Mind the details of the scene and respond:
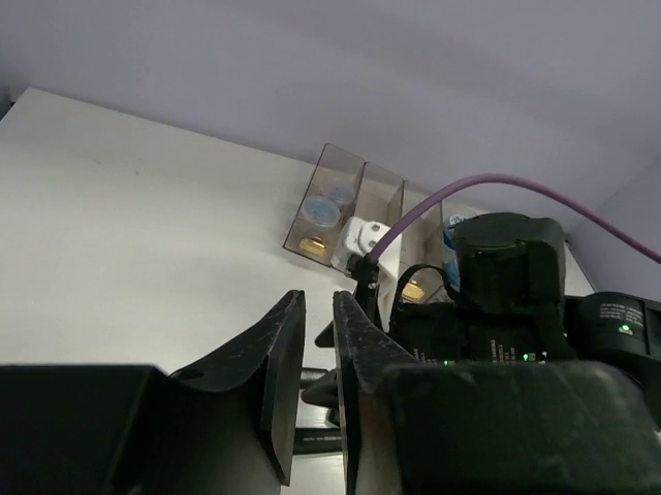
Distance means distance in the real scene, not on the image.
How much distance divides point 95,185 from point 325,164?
1.224 feet

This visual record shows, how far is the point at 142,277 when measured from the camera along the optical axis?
0.476m

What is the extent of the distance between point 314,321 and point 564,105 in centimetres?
61.1

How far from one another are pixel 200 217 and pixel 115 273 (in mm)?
145

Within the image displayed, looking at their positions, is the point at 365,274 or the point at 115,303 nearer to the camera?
the point at 365,274

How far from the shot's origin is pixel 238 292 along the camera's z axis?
1.694 ft

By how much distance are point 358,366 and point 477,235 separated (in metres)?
0.226

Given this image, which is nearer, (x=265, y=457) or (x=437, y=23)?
(x=265, y=457)

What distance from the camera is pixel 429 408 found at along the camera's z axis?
0.104 ft

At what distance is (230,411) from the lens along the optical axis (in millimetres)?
48

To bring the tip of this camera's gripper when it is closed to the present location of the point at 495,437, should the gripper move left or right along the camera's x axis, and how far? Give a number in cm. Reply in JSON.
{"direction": "right", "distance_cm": 1.8}

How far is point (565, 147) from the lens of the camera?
0.811 metres

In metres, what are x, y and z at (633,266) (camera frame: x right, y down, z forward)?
(0.647, 0.028, 0.861)

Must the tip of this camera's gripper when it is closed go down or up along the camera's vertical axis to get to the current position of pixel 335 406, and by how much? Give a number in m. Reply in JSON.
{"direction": "down", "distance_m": 0.124}

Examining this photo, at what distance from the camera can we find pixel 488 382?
0.033 metres

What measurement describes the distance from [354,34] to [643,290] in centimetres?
77.2

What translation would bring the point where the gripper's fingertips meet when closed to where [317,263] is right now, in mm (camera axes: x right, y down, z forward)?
(-18, -1, 453)

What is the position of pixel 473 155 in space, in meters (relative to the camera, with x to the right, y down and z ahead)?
(0.279, -0.196, 0.801)

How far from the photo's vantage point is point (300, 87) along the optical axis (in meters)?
0.661

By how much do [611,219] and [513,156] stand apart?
32.2 cm

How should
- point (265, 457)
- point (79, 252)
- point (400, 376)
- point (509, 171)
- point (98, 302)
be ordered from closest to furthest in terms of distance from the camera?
point (400, 376) < point (265, 457) < point (98, 302) < point (79, 252) < point (509, 171)

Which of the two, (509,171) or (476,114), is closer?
(476,114)

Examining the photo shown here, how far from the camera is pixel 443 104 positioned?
28.01 inches

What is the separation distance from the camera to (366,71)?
0.652 metres

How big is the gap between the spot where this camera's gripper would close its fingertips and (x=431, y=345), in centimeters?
19.1

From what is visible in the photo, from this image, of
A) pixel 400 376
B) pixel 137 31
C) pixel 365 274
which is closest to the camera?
pixel 400 376

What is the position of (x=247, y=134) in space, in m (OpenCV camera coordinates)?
(-0.153, -0.212, 0.717)
